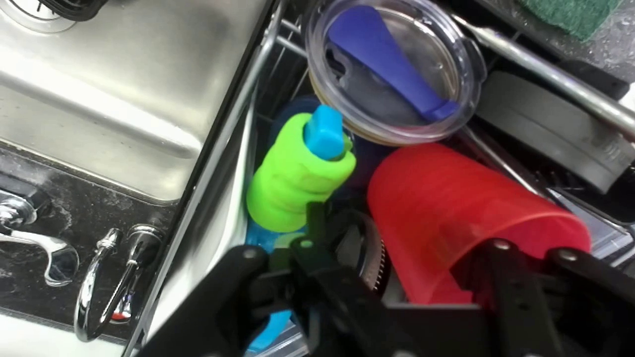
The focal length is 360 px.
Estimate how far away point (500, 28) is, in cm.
17.5
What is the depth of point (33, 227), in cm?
44.2
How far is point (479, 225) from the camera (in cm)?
13.1
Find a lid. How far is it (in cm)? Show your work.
Pixel: (398, 67)
Edges: (309, 72), (485, 72)
Size in pixels = 485 - 309 = 176 px
Real size ≈ 8.6 cm
Distance = focal length · real size / size in pixels = 360 · 8.6 / 176 = 17.6 cm
